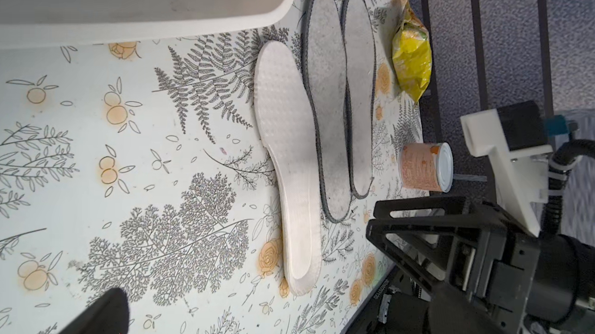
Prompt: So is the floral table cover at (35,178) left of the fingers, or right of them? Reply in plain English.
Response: left

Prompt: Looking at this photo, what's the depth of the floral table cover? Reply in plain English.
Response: About 169 mm.

